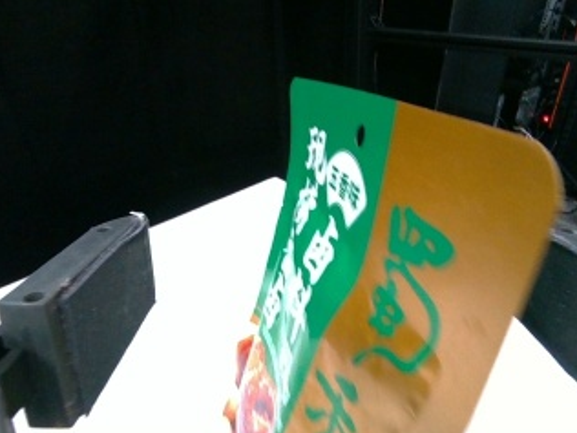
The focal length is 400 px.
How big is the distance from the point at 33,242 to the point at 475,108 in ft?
4.652

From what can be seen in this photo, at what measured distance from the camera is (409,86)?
1.285 metres

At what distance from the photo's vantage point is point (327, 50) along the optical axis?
53.71 inches

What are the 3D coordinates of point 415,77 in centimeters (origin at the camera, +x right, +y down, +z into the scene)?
(40.4, -44.2, 125.8)

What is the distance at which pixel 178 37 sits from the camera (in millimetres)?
1073

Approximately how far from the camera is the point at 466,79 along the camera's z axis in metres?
1.271

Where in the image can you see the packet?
(380, 300)

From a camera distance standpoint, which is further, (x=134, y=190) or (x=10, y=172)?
(x=134, y=190)

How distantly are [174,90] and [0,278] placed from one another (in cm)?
68.4

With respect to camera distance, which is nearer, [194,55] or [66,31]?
[66,31]

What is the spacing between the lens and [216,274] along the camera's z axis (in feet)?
1.356

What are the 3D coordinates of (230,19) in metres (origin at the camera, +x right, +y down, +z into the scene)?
(-0.164, -0.564, 1.134)

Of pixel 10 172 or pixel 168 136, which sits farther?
pixel 168 136

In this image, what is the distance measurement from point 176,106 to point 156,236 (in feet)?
2.499

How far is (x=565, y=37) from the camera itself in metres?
1.516

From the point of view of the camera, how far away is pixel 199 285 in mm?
401

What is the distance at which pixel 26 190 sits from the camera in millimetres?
999

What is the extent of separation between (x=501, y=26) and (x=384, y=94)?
40.9 centimetres
